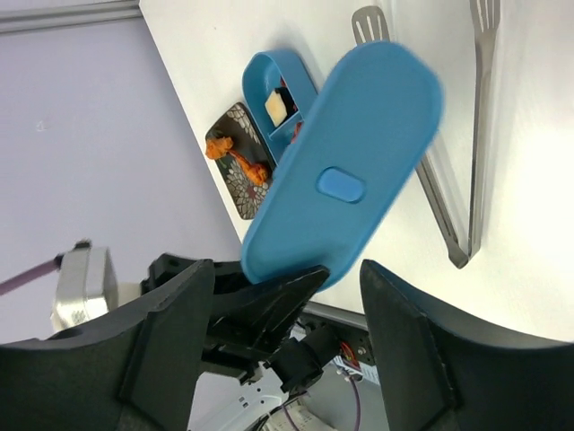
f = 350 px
The physical length of the blue lid at x=369, y=127 comes to roughly 0.17 metres.
In terms of distance to the camera, between the food at x=280, y=105 and the dark plate the larger belongs to the dark plate.
